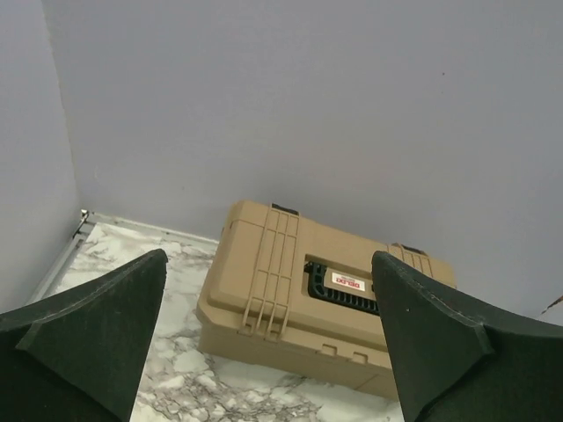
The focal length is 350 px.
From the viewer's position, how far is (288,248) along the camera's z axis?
0.56 m

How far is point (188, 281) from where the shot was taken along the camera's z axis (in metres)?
0.71

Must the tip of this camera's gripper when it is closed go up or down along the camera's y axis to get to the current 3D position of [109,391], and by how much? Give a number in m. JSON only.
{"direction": "down", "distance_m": 0.033}

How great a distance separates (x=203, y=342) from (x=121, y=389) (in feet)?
1.68

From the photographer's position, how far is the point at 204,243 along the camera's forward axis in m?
0.79

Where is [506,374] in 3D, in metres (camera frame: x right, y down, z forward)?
(0.039, 0.028, 0.060)

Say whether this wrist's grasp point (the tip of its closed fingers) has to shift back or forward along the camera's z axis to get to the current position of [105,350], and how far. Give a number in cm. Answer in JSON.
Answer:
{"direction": "back", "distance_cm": 5.2}

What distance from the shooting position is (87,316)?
0.290 ft

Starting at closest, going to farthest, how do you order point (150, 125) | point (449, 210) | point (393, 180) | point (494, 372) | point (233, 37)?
1. point (494, 372)
2. point (233, 37)
3. point (150, 125)
4. point (393, 180)
5. point (449, 210)

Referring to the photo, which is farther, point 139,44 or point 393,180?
point 393,180

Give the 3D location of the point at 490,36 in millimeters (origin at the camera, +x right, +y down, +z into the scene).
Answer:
(288, -250, 476)

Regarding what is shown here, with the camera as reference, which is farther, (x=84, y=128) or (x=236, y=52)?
(x=84, y=128)

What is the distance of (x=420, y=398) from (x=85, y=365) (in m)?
0.09

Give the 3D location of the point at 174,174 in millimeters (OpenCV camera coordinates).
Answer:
(-219, -81, 686)

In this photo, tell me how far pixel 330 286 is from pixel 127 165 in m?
0.45

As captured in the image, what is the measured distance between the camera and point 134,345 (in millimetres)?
116

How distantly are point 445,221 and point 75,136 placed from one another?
756mm

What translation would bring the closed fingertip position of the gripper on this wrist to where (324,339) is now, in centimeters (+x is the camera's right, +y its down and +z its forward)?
(6.5, 16.3, 35.3)

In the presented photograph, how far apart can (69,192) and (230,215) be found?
0.36 meters

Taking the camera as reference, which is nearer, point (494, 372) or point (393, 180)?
point (494, 372)

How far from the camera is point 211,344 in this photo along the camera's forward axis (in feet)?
1.91

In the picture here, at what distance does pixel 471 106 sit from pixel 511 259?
448 millimetres

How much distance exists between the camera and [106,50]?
0.52 m

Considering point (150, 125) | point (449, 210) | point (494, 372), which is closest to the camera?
point (494, 372)

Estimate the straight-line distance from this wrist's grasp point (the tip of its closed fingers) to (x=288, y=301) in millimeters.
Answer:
359

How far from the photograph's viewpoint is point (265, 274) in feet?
1.69

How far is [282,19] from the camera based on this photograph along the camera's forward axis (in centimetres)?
47.8
